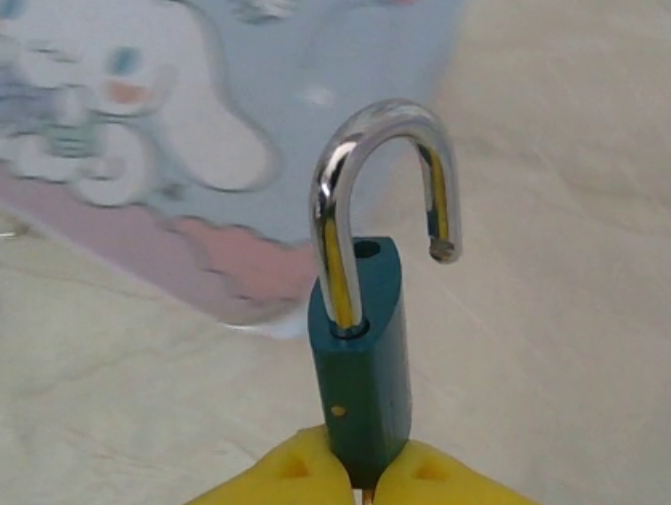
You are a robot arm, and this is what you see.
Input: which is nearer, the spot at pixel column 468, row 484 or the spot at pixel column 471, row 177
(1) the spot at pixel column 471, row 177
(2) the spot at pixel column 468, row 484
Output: (2)
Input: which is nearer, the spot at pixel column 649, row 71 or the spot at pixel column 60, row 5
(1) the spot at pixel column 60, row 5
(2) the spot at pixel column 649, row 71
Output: (1)
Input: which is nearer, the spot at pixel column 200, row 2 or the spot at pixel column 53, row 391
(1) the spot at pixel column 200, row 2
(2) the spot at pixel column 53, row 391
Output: (1)
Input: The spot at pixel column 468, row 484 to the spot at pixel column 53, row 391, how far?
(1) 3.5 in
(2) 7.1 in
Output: (2)
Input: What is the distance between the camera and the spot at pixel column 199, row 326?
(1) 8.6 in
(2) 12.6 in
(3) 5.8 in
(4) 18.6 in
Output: (1)
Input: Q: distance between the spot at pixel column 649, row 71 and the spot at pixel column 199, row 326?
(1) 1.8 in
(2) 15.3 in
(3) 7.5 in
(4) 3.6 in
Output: (3)
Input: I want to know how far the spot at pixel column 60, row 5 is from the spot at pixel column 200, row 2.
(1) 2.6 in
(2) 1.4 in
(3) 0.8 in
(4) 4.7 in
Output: (2)
